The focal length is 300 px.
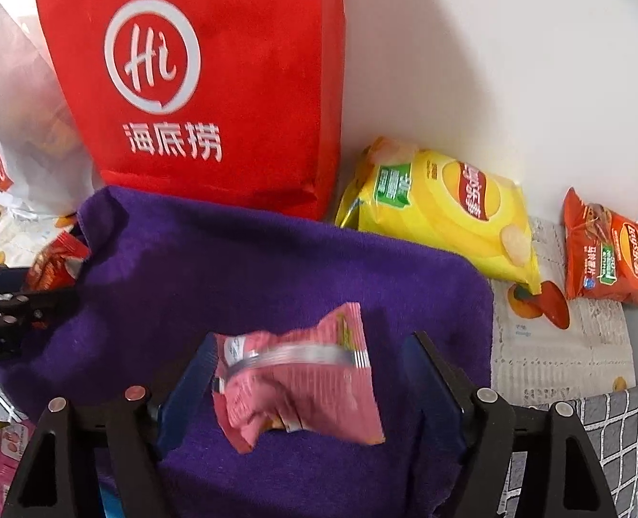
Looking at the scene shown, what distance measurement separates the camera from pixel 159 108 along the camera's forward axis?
0.158 metres

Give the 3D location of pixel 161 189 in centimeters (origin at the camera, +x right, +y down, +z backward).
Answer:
(-13.4, -5.9, -22.1)

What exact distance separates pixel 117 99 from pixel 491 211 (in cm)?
30.9

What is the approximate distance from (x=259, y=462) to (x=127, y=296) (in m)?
0.157

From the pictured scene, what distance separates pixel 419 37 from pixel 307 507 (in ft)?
1.086

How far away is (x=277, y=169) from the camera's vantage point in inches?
7.08

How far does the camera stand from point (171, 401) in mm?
67

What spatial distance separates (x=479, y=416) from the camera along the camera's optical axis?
64 mm

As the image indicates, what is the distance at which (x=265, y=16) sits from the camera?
0.335 feet

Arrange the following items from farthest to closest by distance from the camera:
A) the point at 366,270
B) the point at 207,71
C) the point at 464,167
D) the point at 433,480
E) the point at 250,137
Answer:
the point at 464,167, the point at 366,270, the point at 250,137, the point at 207,71, the point at 433,480

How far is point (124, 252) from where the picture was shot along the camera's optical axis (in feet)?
0.722

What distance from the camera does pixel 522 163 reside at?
9.51 inches

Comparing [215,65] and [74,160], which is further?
[74,160]

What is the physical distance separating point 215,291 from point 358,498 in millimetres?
166

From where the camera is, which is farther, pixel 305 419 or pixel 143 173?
pixel 143 173

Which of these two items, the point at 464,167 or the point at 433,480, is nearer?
the point at 433,480

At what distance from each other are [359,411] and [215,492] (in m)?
0.098

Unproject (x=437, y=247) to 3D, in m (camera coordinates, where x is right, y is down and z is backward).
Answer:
(0.087, -0.008, -0.204)

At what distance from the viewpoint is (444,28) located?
0.165m

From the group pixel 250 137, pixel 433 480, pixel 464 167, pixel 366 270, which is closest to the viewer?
pixel 433 480

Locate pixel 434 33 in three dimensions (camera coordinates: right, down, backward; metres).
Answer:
(0.094, -0.179, -0.171)

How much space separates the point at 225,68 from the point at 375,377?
19.8cm

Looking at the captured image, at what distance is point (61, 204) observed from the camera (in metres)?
0.234
